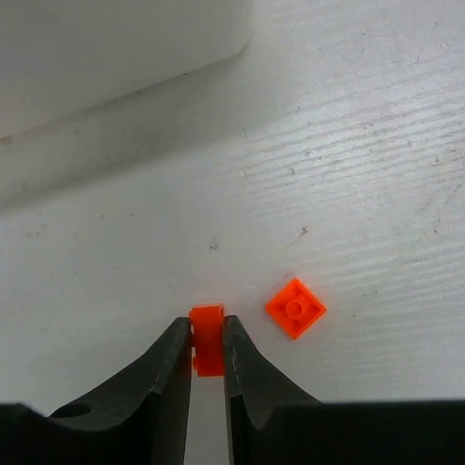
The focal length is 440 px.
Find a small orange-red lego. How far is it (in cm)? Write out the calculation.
Pixel: (208, 323)
Endpoints: (206, 305), (206, 376)
Size in pixels = 376 - 305 = 71 px
Real size: about 2.4 cm
Depth = focal length * real size / size in pixels = 440 * 2.4 / 71 = 14.9 cm
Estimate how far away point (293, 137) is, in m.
0.15
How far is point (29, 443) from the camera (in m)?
0.03
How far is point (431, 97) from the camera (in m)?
0.15
